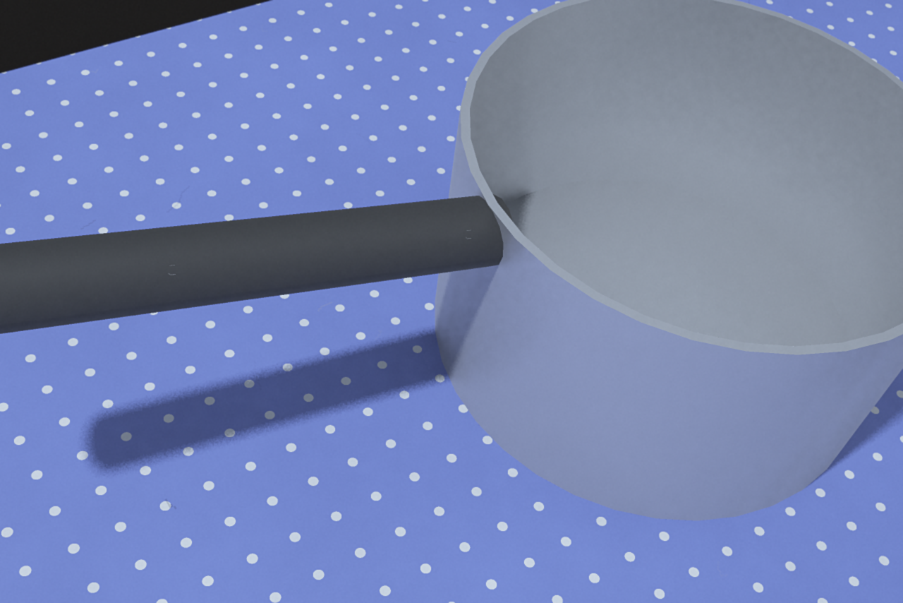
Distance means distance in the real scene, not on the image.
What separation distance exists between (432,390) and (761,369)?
13.0cm

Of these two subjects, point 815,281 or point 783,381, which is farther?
point 815,281

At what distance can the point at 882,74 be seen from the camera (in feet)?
1.341

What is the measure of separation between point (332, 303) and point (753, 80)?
183 mm

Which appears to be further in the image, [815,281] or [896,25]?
[896,25]

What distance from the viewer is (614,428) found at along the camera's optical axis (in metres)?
0.356

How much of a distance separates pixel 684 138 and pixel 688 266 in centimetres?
5.4

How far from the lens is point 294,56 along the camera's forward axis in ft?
1.717

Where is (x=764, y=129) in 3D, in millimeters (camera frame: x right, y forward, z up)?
(124, 455, 68)

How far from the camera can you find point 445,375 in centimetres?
41.6

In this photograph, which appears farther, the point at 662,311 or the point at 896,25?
the point at 896,25

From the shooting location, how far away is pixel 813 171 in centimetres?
44.9

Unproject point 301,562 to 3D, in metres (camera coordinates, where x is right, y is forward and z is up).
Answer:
(-0.047, 0.361, -0.082)

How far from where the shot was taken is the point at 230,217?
1.489ft

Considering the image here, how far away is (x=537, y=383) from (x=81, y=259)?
148 millimetres

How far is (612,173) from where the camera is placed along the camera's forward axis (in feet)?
1.599

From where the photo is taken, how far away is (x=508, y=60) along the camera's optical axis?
404mm
